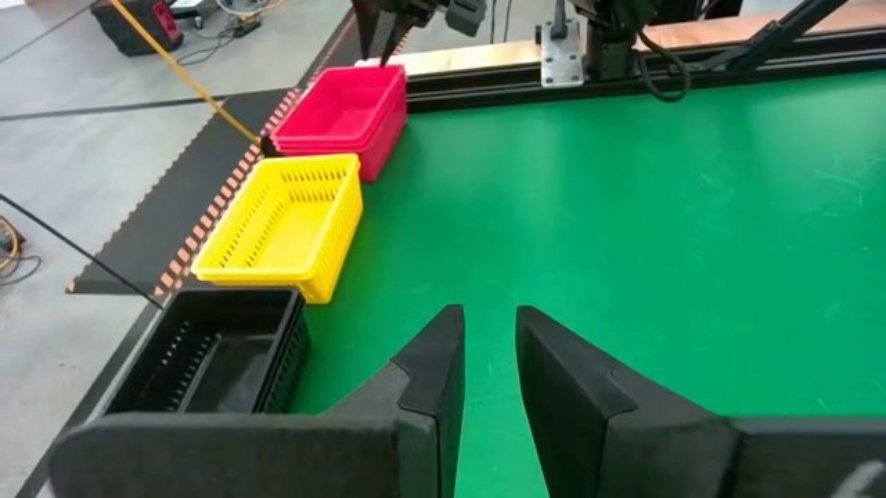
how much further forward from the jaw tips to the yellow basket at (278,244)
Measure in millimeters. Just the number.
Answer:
337
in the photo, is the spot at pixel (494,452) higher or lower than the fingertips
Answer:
lower
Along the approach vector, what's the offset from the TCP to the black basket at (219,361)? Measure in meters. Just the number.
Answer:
0.228
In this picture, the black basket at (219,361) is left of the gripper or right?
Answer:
left
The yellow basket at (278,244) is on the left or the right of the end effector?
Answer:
left
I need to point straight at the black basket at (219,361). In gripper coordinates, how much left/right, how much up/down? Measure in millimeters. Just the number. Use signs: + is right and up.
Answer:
(-205, -161)
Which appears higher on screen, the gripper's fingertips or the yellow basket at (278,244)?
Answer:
the yellow basket at (278,244)
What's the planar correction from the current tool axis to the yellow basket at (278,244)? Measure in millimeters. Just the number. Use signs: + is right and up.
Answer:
(-183, -92)
